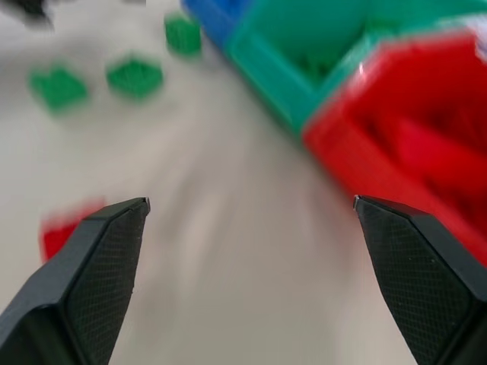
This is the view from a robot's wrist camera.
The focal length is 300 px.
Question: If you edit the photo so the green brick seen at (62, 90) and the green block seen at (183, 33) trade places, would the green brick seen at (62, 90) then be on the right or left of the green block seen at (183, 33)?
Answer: right

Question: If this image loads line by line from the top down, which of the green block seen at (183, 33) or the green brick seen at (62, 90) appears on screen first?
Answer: the green block

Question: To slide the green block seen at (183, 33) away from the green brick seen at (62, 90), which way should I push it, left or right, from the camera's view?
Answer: right

